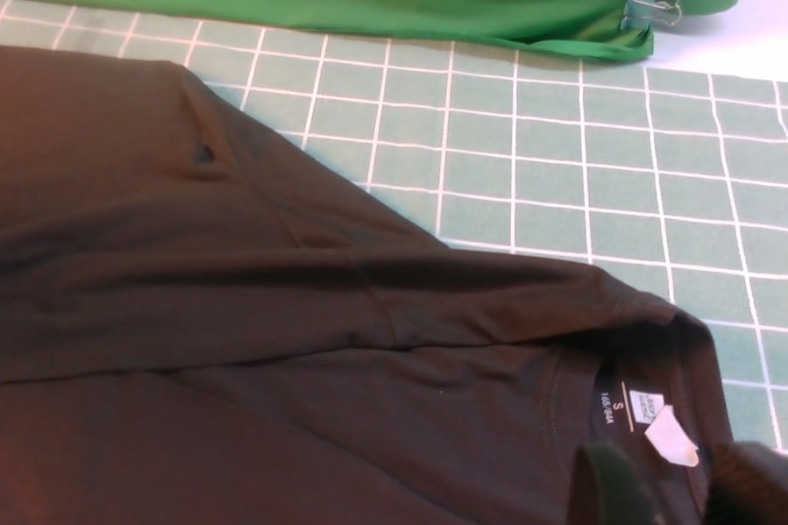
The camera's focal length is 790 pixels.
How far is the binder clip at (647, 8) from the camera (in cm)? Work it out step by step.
True size: about 4.2 cm
Edge pixels: (624, 9), (680, 8)
Apparent size = sqrt((680 - 624)^2 + (9 - 8)^2) = 56 px
Distance = focal length * true size / apparent size = 790 * 4.2 / 56 = 59.2 cm
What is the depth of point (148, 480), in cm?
40.2
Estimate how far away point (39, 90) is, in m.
0.554
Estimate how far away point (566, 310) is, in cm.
46.6
